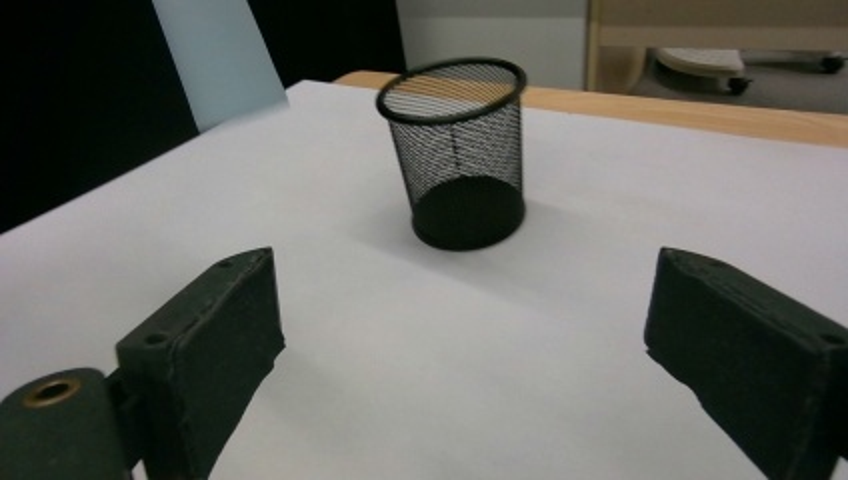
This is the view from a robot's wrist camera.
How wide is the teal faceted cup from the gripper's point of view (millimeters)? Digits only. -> Not in view.
